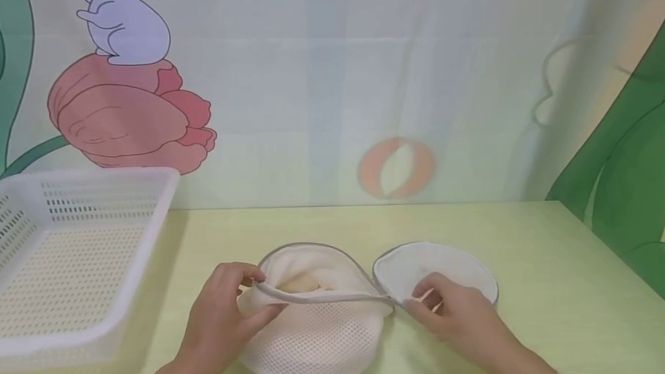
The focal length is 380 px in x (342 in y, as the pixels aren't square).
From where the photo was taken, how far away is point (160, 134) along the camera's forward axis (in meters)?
0.599

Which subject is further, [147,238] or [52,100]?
[52,100]

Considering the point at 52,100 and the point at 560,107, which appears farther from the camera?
the point at 560,107

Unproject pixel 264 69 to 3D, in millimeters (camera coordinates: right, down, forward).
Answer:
(-100, -191, 548)

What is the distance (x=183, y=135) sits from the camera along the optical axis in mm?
604

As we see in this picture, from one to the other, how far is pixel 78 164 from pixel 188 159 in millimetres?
175

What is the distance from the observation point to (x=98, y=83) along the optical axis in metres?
0.539

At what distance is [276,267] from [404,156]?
338 millimetres

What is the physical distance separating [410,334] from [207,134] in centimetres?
44.1

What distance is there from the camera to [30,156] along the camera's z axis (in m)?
0.609

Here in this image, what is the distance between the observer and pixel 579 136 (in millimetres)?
662

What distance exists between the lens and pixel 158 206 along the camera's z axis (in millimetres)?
523

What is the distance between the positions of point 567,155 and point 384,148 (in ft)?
1.136

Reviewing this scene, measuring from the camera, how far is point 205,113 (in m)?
0.581

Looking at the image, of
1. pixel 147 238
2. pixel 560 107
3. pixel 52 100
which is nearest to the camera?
pixel 147 238

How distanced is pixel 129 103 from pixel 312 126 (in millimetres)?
277

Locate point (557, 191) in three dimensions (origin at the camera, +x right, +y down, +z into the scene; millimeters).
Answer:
(452, 9, 759)

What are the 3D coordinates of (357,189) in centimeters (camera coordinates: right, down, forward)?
(4.7, 0.4, 70.4)

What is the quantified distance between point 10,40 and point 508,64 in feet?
2.321

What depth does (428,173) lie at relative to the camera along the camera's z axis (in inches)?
27.97

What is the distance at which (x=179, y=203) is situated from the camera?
69.3 cm

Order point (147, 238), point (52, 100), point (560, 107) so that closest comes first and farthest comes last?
point (147, 238)
point (52, 100)
point (560, 107)
